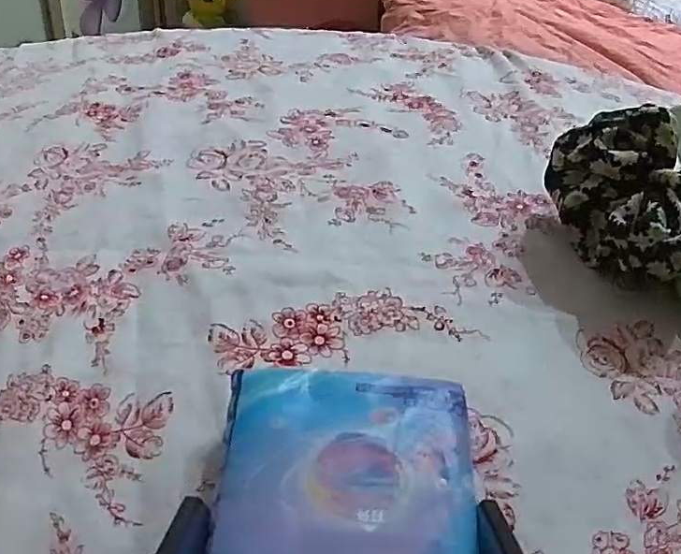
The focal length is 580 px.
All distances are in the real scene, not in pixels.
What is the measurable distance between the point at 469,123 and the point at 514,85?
0.07m

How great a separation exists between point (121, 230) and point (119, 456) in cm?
9.3

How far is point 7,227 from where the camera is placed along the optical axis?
199 millimetres

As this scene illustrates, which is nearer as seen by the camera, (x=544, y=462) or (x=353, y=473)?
(x=353, y=473)

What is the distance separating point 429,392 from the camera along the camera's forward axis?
0.12 metres

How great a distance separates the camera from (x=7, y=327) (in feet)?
0.53

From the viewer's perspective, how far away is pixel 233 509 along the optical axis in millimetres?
99

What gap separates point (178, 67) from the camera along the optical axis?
1.034 ft

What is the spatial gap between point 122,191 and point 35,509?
0.439ft

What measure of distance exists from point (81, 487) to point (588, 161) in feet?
0.60

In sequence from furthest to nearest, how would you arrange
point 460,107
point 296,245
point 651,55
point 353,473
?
point 651,55 > point 460,107 > point 296,245 > point 353,473

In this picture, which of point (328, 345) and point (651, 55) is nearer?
point (328, 345)

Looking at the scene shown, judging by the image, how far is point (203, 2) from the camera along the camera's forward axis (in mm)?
1891

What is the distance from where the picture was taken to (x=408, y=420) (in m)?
0.12

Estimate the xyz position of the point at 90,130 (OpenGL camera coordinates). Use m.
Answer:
(-0.120, 0.075, -0.257)

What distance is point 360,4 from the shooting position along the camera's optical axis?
1.75 metres

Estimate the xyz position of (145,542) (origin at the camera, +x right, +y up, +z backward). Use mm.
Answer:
(-44, -58, -114)

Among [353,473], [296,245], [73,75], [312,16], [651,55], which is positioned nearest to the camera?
[353,473]

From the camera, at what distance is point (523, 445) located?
0.454 feet

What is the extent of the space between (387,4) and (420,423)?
5.032 feet

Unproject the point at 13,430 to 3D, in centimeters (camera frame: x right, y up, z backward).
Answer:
(-8.8, -3.8, -13.3)

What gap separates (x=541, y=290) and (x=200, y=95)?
0.20 meters

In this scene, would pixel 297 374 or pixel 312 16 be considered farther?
pixel 312 16
